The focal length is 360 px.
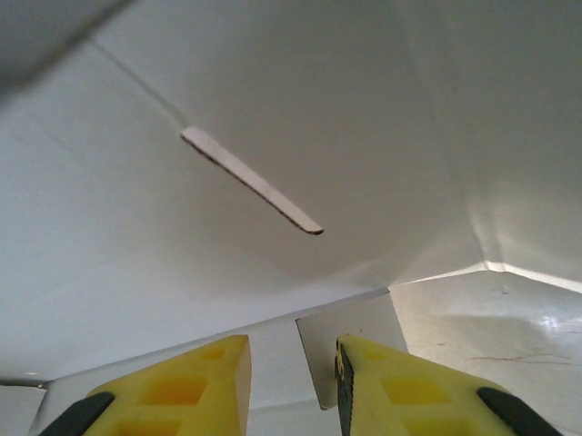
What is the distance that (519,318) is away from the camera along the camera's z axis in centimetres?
9.7

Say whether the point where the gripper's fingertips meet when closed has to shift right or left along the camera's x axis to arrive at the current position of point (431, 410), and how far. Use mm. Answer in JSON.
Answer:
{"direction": "right", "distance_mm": 22}

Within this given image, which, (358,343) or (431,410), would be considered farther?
(358,343)

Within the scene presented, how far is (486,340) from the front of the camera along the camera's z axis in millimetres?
105

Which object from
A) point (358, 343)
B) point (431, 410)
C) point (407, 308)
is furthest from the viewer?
point (407, 308)

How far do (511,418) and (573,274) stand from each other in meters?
0.049

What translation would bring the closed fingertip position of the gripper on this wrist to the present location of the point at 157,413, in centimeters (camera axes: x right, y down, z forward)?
(-2.3, -0.3, -3.4)

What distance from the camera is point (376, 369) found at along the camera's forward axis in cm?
7.1

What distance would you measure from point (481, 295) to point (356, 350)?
46 millimetres

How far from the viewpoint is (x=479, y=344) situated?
0.107 meters

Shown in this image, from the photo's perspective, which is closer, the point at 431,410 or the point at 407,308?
the point at 431,410

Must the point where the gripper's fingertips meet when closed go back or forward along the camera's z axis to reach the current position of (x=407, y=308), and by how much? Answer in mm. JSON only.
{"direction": "forward", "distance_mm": 25}

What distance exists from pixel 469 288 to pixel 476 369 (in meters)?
0.029

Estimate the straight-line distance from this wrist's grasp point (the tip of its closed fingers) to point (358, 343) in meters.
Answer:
0.019

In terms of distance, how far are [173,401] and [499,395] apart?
0.198ft

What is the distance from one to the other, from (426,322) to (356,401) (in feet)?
0.202

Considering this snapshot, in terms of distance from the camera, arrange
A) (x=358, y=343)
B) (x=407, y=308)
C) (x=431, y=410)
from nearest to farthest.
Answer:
(x=431, y=410), (x=358, y=343), (x=407, y=308)

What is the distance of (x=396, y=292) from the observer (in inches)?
4.69

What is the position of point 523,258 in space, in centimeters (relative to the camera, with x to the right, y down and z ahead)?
(6.0, 1.0, 9.0)

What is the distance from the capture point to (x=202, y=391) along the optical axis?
67mm

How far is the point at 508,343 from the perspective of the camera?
10.1cm

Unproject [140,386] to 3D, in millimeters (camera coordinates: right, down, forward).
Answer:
(-27, 31, 67)

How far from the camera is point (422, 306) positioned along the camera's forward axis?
0.377 feet

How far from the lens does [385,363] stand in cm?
7.3

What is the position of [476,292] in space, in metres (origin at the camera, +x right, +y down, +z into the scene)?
(0.055, 0.021, 0.102)
